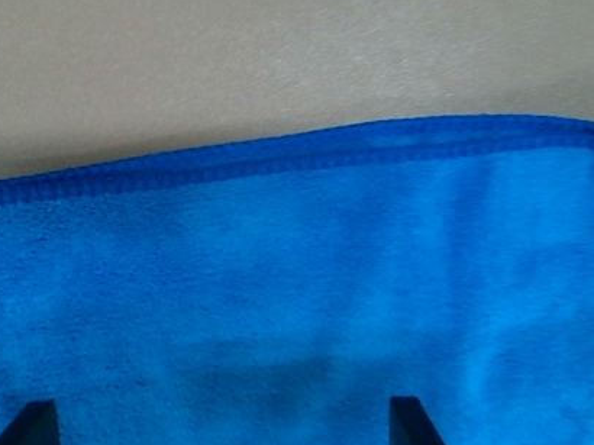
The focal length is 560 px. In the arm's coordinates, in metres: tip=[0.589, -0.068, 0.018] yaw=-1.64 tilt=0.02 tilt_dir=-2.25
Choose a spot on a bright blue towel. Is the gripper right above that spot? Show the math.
Bright blue towel: pixel (220, 308)
Spot straight below the gripper: (225, 393)
Gap right in the image ≈ -0.001 m
Gap up in the image ≈ 0.027 m
Image right, in the arm's axes = (cos(yaw), sin(yaw)) = (cos(-1.64), sin(-1.64)) = (-0.069, -0.998)
Image up, in the arm's axes = (-sin(yaw), cos(yaw)) = (0.998, -0.069)
Move = gap right × image right + gap up × image up = -0.001 × (-0.069, -0.998) + 0.027 × (0.998, -0.069) = (0.027, -0.001) m
Target = tip + move = (0.589, -0.068) + (0.027, -0.001) = (0.616, -0.069) m
Distance to move = √(0.027² + (-0.001)²) = 0.027 m
Lined up (within 0.02 m)? 0.027 ≥ 0.02, so no
